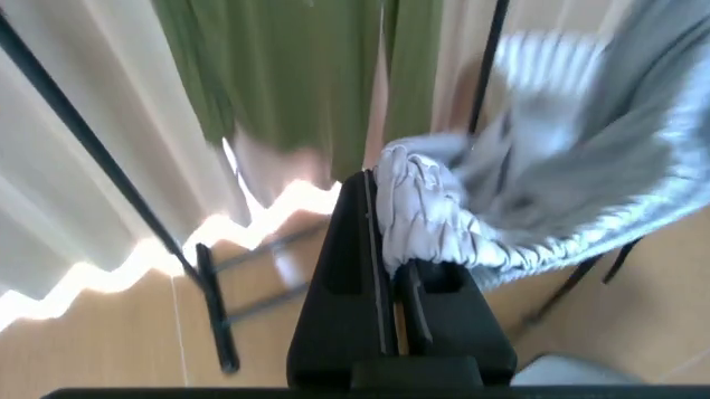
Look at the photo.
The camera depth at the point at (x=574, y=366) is 0.604 meters.
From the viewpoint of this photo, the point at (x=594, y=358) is 0.839 meters away.
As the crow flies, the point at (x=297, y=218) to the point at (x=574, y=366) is 0.787 meters.
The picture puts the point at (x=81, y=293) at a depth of 1.026 meters.
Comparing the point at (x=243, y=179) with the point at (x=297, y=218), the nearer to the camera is the point at (x=243, y=179).
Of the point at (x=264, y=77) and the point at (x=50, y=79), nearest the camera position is the point at (x=50, y=79).
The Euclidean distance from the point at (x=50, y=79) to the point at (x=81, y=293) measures 0.795 meters.
